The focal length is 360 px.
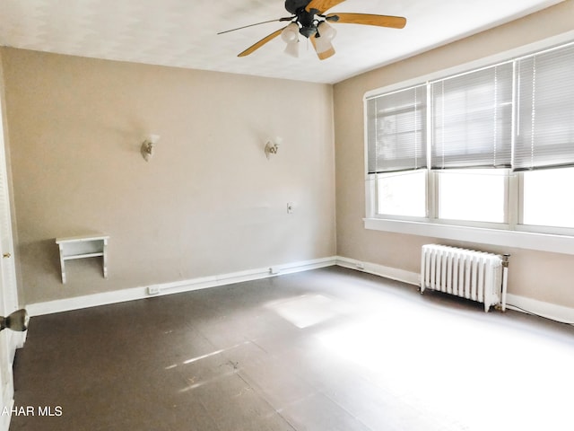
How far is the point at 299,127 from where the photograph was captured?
5449 mm

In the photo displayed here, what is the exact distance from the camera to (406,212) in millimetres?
4793

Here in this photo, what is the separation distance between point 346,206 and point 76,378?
4.14 metres

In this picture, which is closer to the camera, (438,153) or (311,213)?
(438,153)

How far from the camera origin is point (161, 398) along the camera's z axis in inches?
91.5

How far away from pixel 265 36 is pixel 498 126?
8.24ft

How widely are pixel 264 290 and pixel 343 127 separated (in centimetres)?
279

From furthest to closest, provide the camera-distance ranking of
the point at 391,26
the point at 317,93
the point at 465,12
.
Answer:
1. the point at 317,93
2. the point at 465,12
3. the point at 391,26

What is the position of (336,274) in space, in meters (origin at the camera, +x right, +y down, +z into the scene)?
(0.73, 0.86, 5.26)

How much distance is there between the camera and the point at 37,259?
3.85m

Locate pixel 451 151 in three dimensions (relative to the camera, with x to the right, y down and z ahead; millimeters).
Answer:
(1874, -730, 4094)

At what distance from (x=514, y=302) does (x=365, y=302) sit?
148 centimetres

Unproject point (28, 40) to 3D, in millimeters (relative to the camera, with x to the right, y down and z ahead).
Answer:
(-2503, -1687, 3479)

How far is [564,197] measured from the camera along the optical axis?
10.8ft

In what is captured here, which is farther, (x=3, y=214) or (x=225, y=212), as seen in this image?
(x=225, y=212)

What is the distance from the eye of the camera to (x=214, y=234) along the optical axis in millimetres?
4812

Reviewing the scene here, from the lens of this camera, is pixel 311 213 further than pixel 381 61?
Yes

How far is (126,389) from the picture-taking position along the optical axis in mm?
2441

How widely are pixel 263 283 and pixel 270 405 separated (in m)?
2.70

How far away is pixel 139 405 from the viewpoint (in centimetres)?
226

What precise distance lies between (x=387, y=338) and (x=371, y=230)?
2.33 meters

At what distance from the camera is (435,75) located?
13.7 feet

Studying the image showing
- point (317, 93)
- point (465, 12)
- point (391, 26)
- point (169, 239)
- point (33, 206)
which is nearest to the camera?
point (391, 26)
